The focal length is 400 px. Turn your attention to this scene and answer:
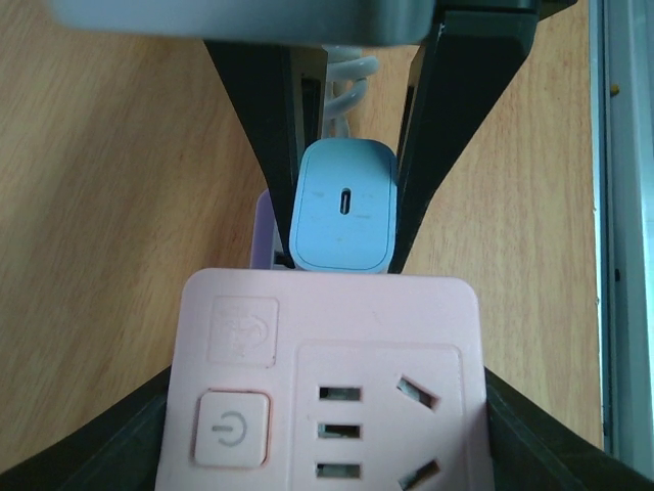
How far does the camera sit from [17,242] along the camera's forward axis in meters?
0.17

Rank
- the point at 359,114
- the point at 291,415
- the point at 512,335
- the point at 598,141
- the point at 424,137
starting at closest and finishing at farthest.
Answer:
the point at 291,415
the point at 424,137
the point at 512,335
the point at 359,114
the point at 598,141

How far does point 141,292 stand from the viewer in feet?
0.56

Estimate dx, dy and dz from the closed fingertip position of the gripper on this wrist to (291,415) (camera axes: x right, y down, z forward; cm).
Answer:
(-0.6, -0.2, -2.3)

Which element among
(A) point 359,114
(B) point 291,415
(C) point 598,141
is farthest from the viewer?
(C) point 598,141

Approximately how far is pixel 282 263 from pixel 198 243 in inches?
2.07

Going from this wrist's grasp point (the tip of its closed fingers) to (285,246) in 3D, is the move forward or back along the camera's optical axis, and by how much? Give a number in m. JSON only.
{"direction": "forward", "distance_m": 0.034}

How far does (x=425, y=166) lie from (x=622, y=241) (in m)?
0.17

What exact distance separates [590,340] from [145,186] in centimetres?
21.8

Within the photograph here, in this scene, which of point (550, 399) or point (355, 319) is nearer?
point (355, 319)

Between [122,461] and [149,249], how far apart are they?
12.7cm

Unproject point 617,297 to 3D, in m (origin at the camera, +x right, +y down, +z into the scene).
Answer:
(0.152, 0.028, 0.205)

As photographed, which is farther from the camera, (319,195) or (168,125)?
(168,125)

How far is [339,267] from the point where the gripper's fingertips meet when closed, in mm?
28

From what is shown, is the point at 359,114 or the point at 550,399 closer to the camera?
the point at 550,399

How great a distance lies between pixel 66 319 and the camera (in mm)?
164

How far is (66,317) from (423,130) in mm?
159

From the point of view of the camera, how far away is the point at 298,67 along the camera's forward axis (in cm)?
9.8

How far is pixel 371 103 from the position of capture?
0.21 m

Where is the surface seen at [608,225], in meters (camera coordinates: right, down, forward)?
(0.159, -0.009, 0.222)

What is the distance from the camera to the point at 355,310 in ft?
0.26

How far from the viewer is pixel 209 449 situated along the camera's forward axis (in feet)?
0.23

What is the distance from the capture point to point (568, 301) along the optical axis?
0.19 meters

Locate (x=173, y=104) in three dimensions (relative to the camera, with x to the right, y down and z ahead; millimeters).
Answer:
(-76, -69, 200)

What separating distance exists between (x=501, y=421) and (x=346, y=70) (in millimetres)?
165

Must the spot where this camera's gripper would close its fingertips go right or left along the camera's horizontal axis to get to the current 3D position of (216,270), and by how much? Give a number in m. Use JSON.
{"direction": "left", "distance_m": 0.022}

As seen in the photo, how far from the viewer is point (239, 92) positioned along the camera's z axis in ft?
0.32
